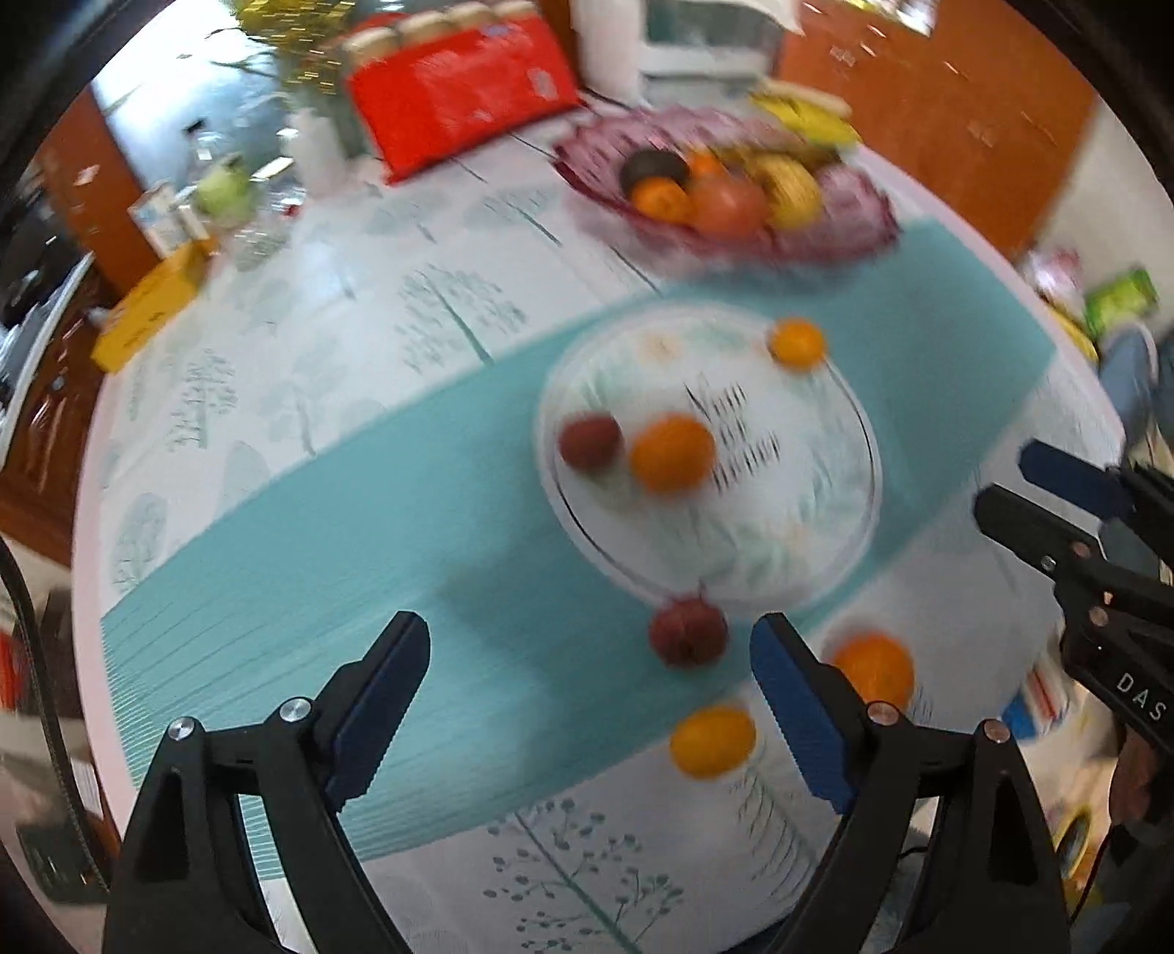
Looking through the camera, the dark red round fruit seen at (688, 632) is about 174 millimetres away.
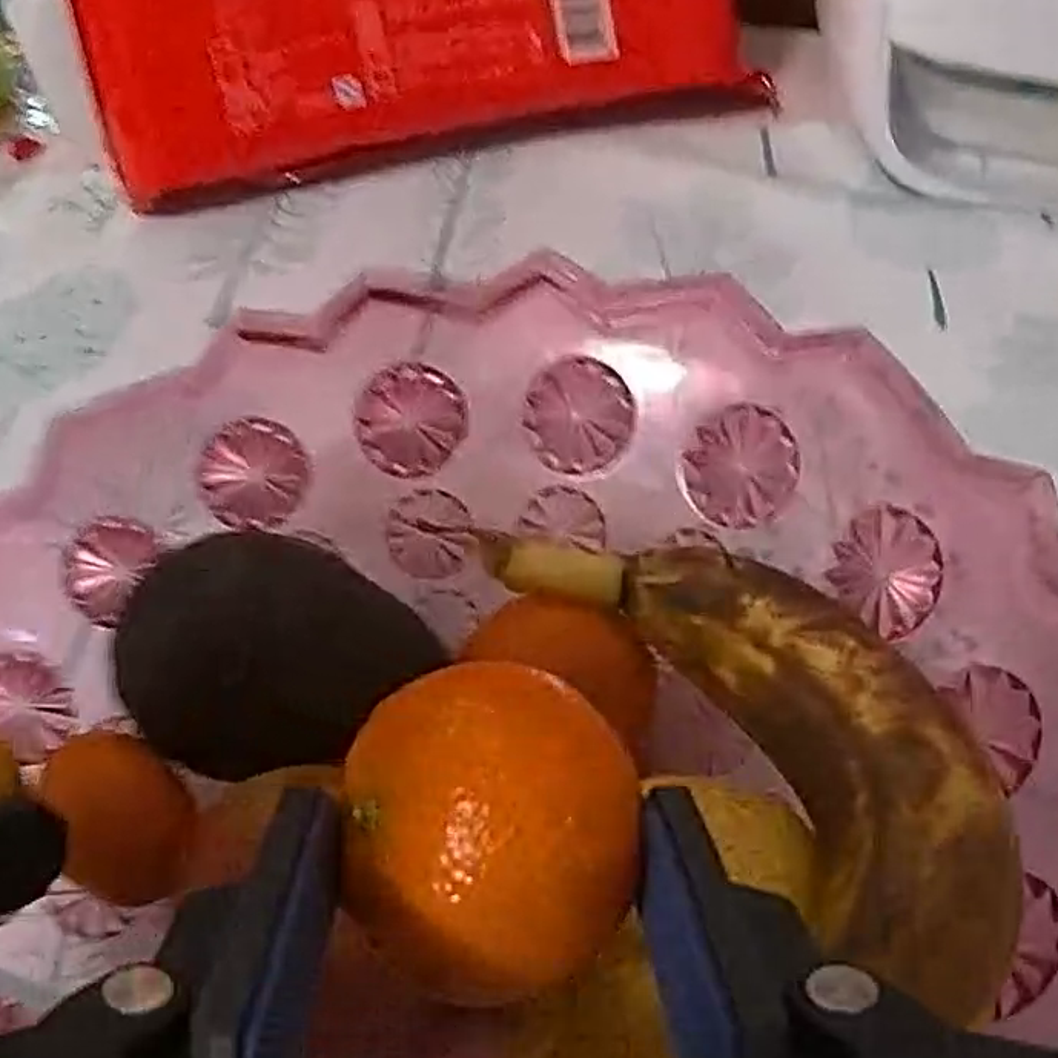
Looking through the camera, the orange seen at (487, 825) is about 105 millimetres away.
